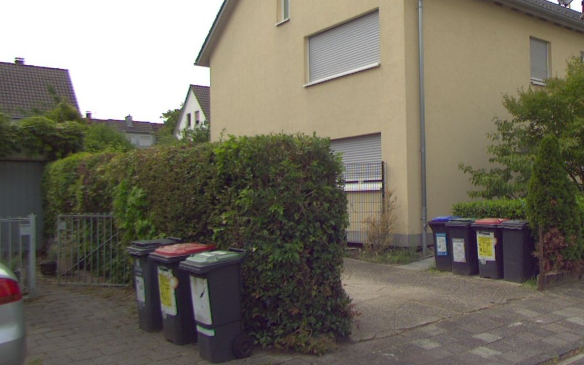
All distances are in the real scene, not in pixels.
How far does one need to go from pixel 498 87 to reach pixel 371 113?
136 inches

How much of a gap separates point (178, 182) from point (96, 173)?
3442mm

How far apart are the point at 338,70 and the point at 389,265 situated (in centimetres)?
549

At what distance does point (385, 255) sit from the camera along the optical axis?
1056 centimetres

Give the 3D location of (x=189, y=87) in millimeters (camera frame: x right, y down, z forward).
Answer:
(-8766, -8035, 50494)

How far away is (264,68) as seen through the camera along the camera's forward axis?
16.2 metres

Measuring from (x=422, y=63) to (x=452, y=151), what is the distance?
1996 millimetres

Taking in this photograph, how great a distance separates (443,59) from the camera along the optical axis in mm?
11861

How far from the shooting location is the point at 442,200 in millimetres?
11757

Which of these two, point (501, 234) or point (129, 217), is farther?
point (501, 234)

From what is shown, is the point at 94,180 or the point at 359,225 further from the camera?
the point at 359,225

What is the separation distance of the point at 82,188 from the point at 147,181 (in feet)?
10.9

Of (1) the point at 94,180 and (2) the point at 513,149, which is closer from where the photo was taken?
(1) the point at 94,180

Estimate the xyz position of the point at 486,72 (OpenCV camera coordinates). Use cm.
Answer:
(463, -254, 1269)

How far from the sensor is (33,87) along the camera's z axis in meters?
42.0

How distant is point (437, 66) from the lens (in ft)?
38.6

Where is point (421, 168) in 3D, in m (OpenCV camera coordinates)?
(2.73, -0.28, 11.42)

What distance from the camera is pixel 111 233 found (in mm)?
9101

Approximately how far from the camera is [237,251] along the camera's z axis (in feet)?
16.8

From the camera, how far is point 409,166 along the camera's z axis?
444 inches

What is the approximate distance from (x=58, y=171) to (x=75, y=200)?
5.08 feet

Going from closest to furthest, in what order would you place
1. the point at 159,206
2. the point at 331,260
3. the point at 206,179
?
1. the point at 206,179
2. the point at 159,206
3. the point at 331,260

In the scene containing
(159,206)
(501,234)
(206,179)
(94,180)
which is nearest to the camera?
(206,179)
